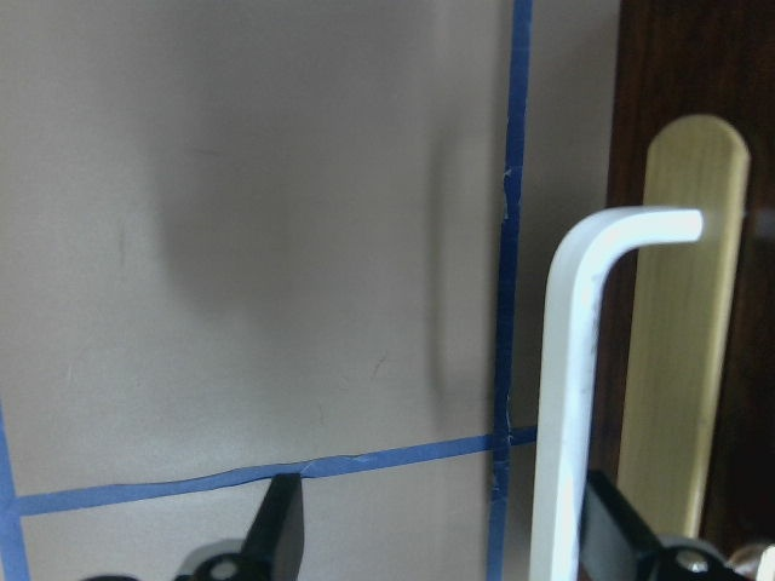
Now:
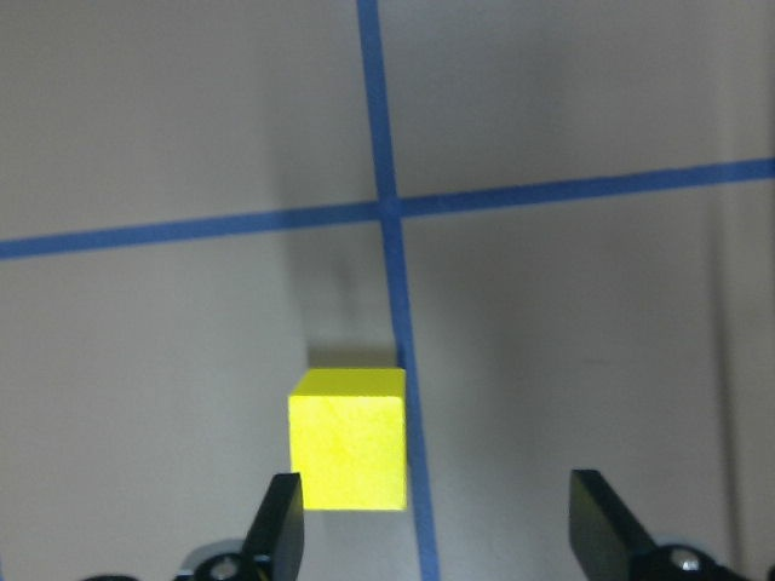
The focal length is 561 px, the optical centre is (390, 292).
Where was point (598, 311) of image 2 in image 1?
[209, 91]
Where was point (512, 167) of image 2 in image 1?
out of view
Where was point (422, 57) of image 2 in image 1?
out of view
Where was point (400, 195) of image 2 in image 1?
out of view
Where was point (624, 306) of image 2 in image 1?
[240, 90]
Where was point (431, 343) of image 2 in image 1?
out of view
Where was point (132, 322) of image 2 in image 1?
out of view
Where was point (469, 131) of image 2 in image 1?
out of view
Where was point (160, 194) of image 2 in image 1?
out of view
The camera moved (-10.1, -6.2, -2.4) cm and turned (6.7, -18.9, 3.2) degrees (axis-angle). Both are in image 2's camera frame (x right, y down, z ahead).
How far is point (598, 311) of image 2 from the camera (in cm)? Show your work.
In image 1: (209, 91)
Lens distortion: small
Without the rotation = (209, 91) rotated by (-6.7, 18.9, -3.2) degrees = (394, 175)
Parallax in x = 394 − 598 = -204 px
Pixels from centre = 394 − 390 = 4 px
Depth = (focal length × move right − pixels from centre × move ahead) ÷ parallax = (561 × (-10.1) − 4 × (-2.4)) ÷ (-204) = (-5666.1 − (-9.6)) ÷ (-204) = -5656.5 ÷ (-204) = 27.7 cm
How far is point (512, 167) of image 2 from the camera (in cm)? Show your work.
In image 1: out of view, so can't triangulate
Depth by eye ≈ 27.3 cm
